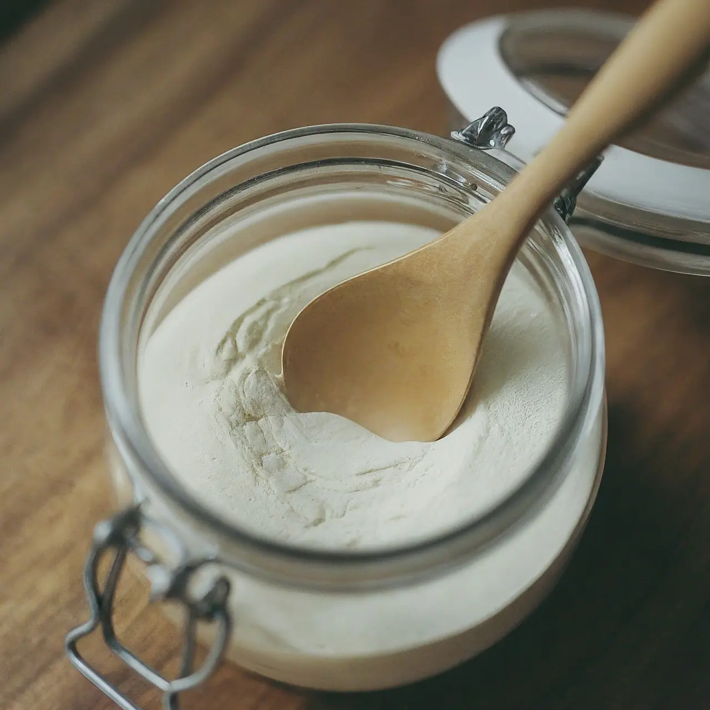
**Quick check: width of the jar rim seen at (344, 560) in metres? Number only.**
0.093

